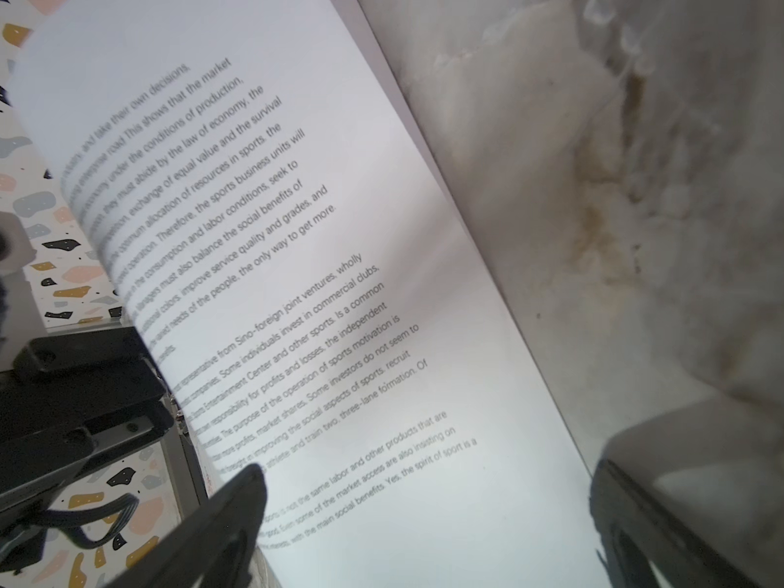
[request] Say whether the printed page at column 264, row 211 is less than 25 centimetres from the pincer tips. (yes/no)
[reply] Yes.
